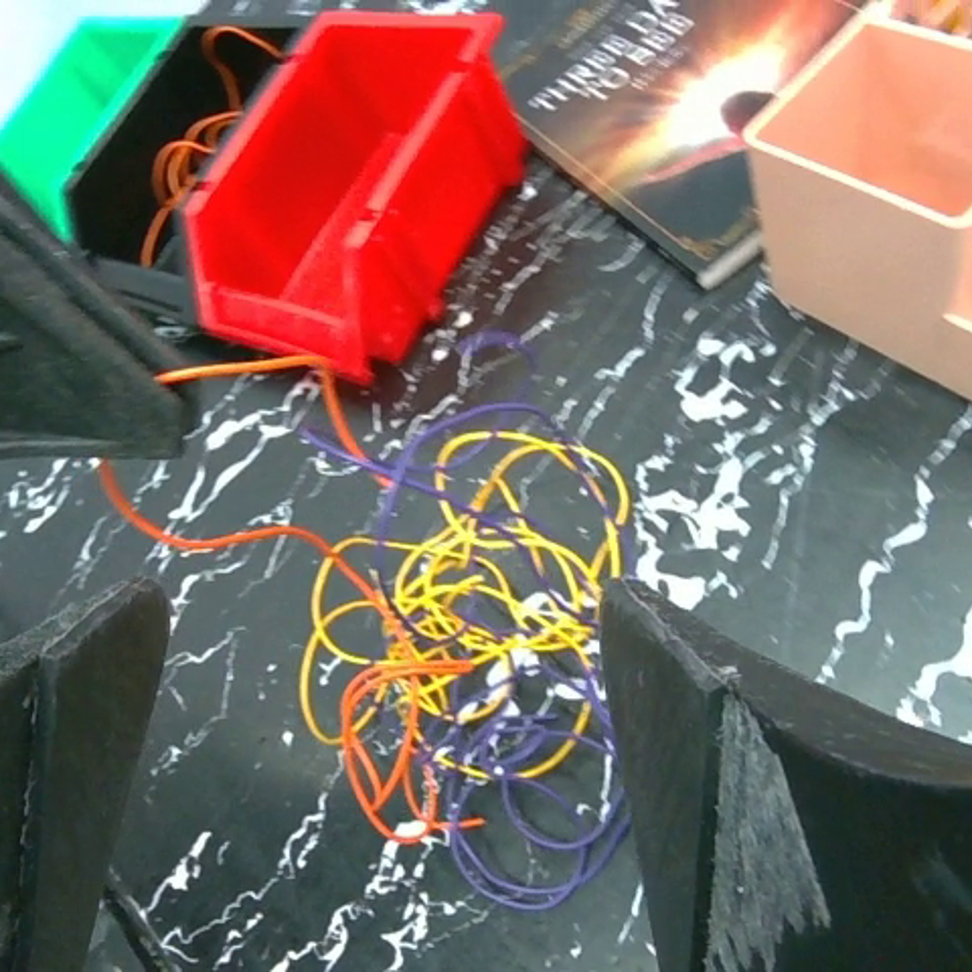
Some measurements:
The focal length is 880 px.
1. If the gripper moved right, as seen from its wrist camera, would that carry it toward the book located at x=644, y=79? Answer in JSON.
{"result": "yes"}
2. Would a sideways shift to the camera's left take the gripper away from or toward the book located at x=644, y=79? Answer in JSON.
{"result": "away from"}
